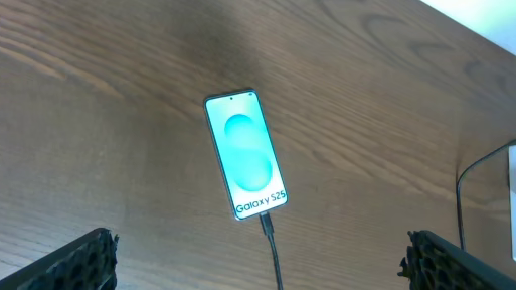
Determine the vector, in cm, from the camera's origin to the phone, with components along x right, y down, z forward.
(-1.5, 3.4, 38.7)
